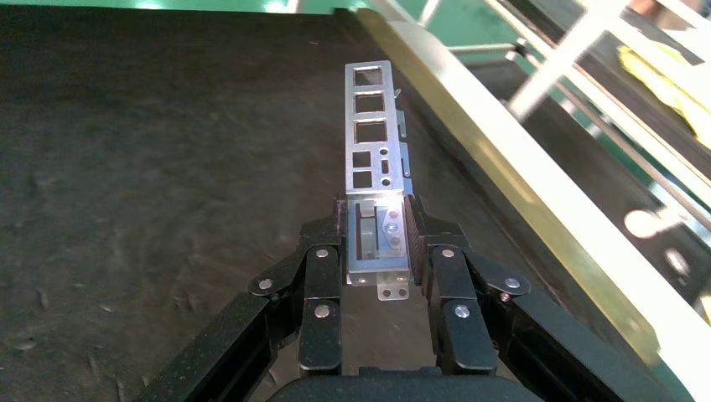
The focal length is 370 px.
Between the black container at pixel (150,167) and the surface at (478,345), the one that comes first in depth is the surface at (478,345).
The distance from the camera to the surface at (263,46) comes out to 13 inches.
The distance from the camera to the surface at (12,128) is 8 inches.
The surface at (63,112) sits 9 inches from the camera.
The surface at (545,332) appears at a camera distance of 4 inches.
